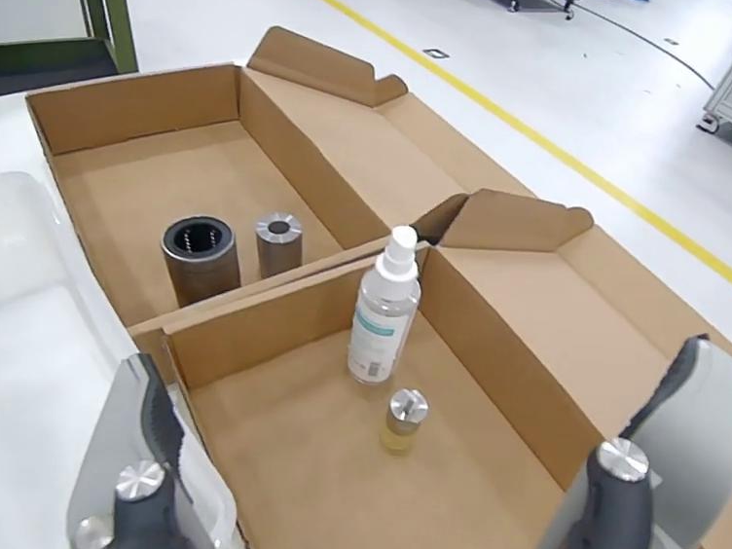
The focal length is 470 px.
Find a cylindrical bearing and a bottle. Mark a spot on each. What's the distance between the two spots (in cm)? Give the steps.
Cylindrical bearing: at (202, 253), depth: about 33.3 cm
Bottle: at (388, 300), depth: about 29.7 cm
Difference in the image plane: about 13.9 cm
Depth difference = 33.3 - 29.7 = 3.6 cm
Straight-line distance = sqrt(difference in the image plane^2 + depth difference^2) = sqrt(13.9^2 + 3.6^2) = 14.4 cm
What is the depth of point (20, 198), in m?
0.318
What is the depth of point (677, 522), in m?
0.082
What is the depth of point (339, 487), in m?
0.317
